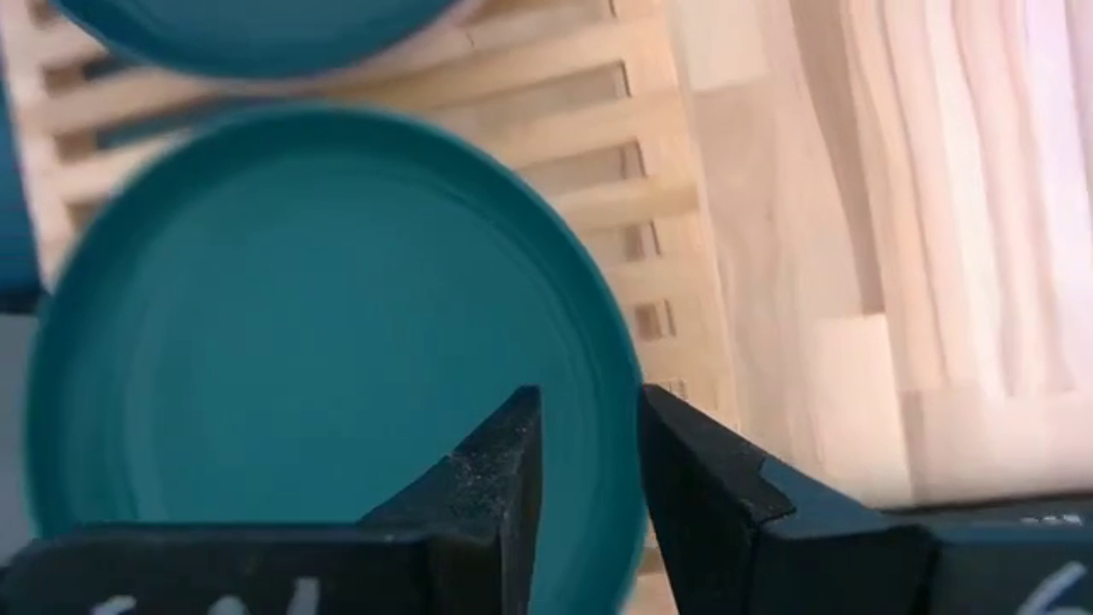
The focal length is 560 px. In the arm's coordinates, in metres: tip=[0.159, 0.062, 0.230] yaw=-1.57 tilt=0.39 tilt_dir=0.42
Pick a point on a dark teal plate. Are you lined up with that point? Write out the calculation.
Dark teal plate: pixel (328, 282)
Where the gripper would land: (609, 373)
Error right in the picture: about -0.090 m
Error up in the picture: about 0.026 m
Picture right, in the arm's axes = (cos(yaw), sin(yaw)) = (cos(-1.57), sin(-1.57)) = (0.001, -1.000)
Picture up, in the arm's axes = (-sin(yaw), cos(yaw)) = (1.000, 0.001)
Move = error right * picture right + error up * picture up = -0.090 * (0.001, -1.000) + 0.026 * (1.000, 0.001) = (0.026, 0.090) m
New position = tip + move = (0.159, 0.062) + (0.026, 0.090) = (0.185, 0.152) m
Length of the move = sqrt(0.026^2 + 0.090^2) = 0.094 m
Lined up (within 0.02 m)? 0.094 >= 0.02, so no
